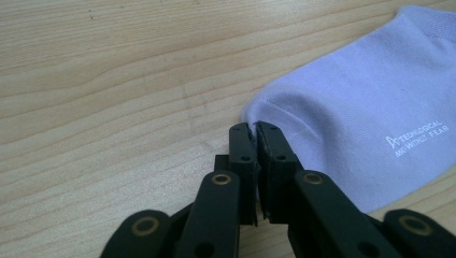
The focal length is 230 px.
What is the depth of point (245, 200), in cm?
7.6
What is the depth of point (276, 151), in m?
0.079
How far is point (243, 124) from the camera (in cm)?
9.9
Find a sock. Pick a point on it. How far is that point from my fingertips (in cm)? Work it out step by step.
Where the fingertips would meet: at (248, 144), depth ≈ 11.4 cm
Sock: at (361, 108), depth ≈ 10.6 cm
Forward = object depth - fingertip depth = 10.6 - 11.4 = -0.8 cm
Right of the fingertips ≈ 5.1 cm
Down from the fingertips ≈ -1.7 cm
Distance = √(forward² + right² + down²) = √((-0.8)² + 5.1² + (-1.7)²) = 5.4 cm
